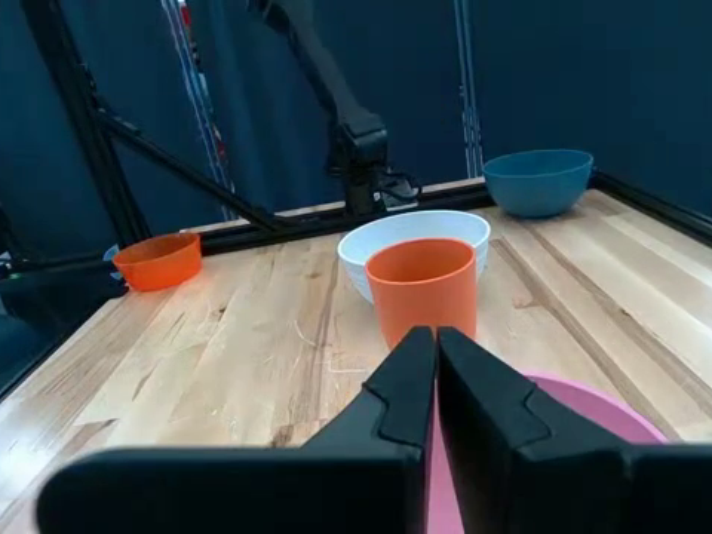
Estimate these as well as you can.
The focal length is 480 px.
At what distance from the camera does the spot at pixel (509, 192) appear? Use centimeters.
64.1 cm
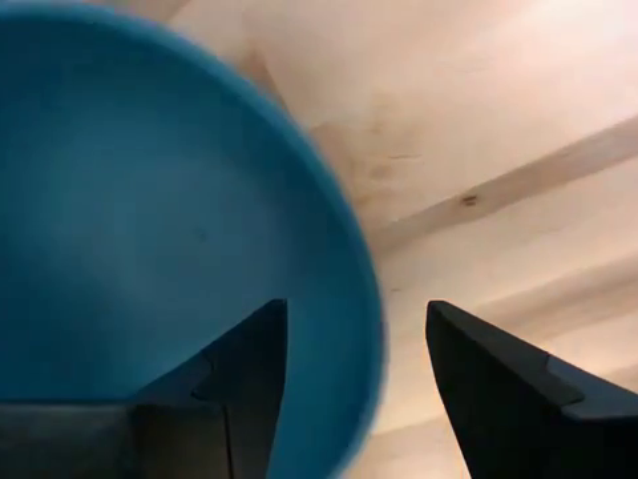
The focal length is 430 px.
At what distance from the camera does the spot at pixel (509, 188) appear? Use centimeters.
14.4 cm
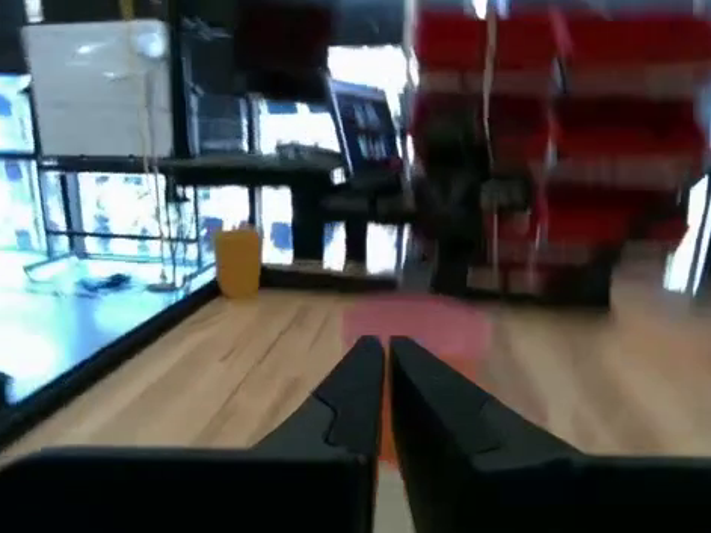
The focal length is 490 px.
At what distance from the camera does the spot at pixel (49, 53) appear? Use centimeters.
128.8 cm
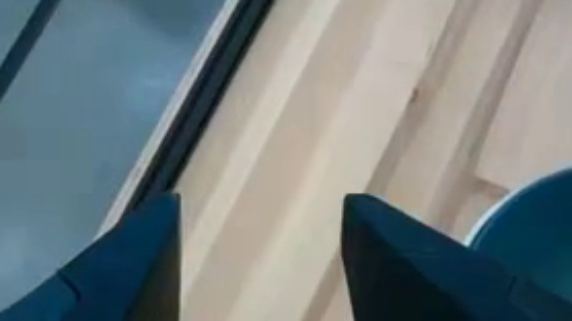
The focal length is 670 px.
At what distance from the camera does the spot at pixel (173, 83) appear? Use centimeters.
153.2 cm
